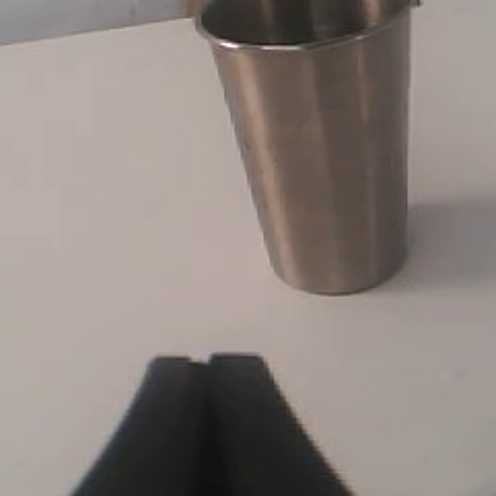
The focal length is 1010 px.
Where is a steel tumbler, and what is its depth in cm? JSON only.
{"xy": [315, 124], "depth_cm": 38.9}
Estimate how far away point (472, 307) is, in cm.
42.2
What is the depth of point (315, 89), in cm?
37.8
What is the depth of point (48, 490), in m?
0.372
